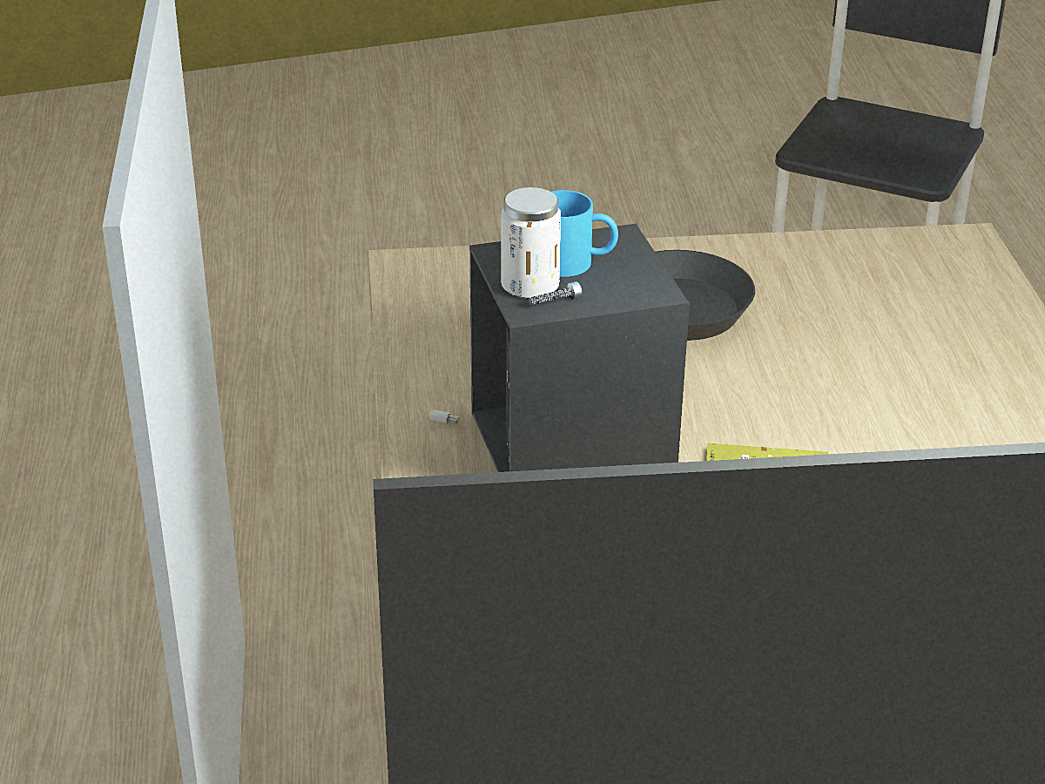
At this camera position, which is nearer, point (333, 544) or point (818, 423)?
point (818, 423)

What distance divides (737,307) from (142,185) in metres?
1.08

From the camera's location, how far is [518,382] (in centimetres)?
240.6

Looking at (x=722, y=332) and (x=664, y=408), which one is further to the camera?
(x=722, y=332)

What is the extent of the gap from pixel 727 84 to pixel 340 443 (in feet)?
7.51

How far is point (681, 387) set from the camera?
2486 millimetres

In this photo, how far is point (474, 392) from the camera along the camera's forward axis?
105.17 inches

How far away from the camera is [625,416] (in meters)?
2.49

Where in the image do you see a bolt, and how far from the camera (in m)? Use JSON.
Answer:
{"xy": [569, 291], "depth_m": 2.404}

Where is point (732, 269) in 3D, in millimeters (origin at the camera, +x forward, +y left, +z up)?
(2984, -354, 206)

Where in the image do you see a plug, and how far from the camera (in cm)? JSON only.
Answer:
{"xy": [443, 417], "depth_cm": 266.8}

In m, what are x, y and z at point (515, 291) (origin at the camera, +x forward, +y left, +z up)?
(2.408, 0.010, 0.137)

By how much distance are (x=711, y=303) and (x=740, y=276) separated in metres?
0.07

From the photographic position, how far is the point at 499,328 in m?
2.62

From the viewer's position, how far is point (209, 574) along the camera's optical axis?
2.92 m

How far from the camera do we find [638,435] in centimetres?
251.4

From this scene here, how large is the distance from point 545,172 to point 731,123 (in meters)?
0.68

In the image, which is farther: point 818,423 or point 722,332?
point 722,332

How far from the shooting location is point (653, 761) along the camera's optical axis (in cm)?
231.9
